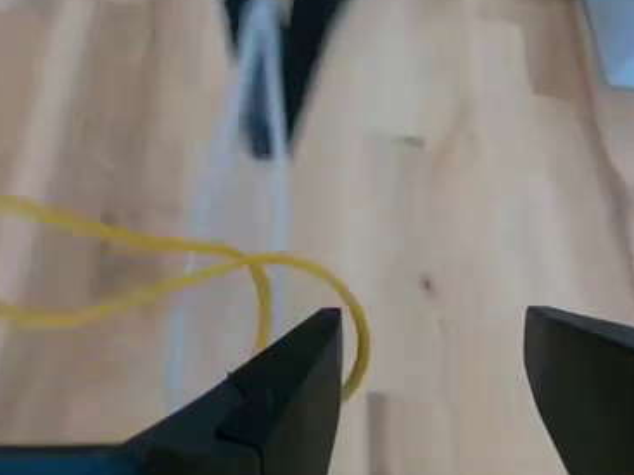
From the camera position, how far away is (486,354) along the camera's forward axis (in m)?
0.295

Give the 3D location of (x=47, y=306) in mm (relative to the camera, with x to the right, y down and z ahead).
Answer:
(-124, 32, 275)

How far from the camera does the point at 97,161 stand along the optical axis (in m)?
0.308

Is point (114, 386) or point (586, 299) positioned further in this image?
point (586, 299)

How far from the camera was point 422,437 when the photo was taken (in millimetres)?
273

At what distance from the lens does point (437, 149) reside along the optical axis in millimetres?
347

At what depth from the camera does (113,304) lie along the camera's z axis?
10.98 inches

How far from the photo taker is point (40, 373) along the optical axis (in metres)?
0.262

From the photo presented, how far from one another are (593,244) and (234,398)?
12.82 inches

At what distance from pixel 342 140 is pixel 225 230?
9.1cm

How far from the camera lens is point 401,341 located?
0.958 feet

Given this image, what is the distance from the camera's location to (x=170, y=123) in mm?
325

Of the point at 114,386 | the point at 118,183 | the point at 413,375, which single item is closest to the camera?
the point at 114,386

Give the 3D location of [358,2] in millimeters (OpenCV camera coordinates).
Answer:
(30, -164, 387)

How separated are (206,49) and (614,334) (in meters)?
0.321

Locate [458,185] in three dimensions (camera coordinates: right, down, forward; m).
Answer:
(0.088, -0.032, 0.339)

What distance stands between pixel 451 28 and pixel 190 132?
0.203m

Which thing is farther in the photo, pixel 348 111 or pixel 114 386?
pixel 348 111

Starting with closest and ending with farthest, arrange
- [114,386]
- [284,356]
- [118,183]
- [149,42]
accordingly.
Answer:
[284,356], [114,386], [118,183], [149,42]

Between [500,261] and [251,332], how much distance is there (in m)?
0.149

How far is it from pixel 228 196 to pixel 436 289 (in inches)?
4.92

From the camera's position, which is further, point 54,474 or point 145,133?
point 145,133

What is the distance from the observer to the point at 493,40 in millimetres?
395
